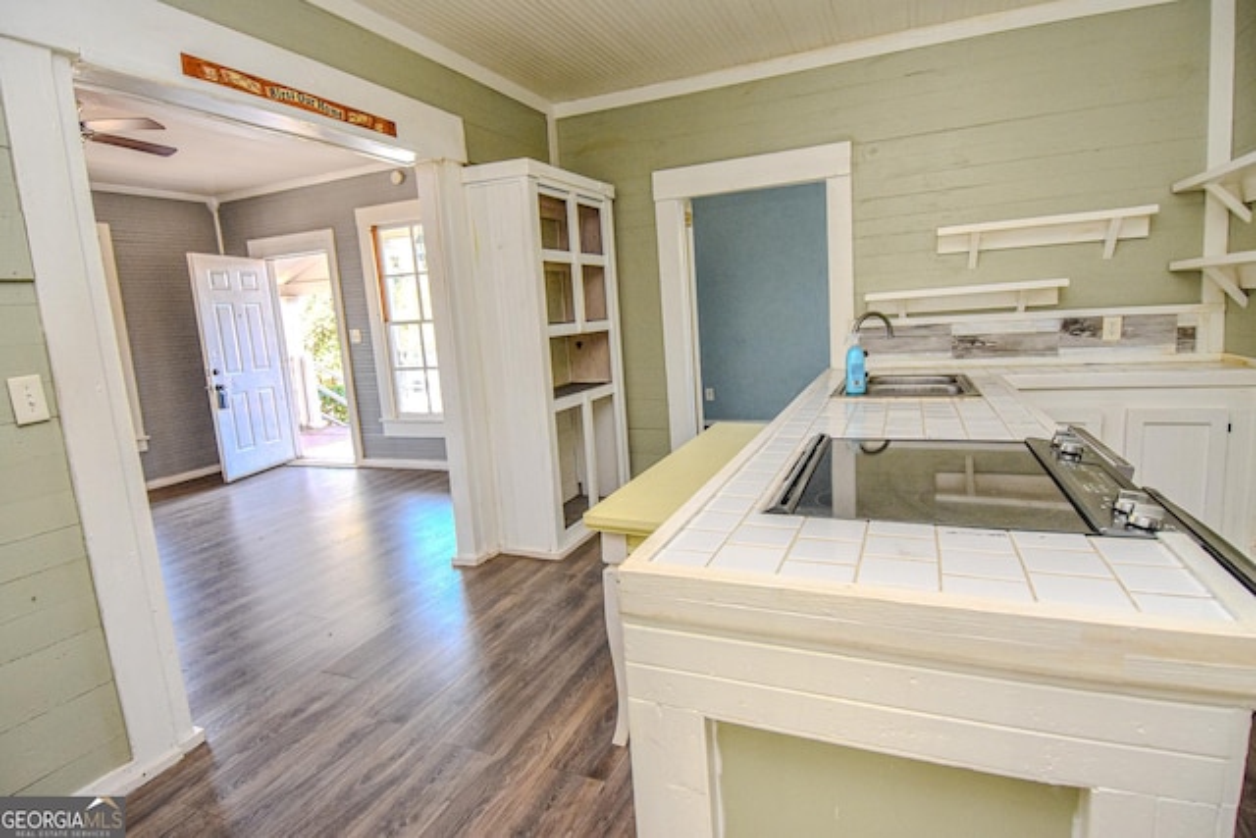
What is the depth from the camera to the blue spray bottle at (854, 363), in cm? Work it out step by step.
Opposite edges: (856, 330), (856, 396)
Actual span parallel to the image plane ≈ 24.3 cm
Span in the image = 396 − 330 = 66 px
Focal length ≈ 660 px
Distance from the camera = focal length × actual span / span in the image = 660 × 24.3 / 66 = 243.0 cm
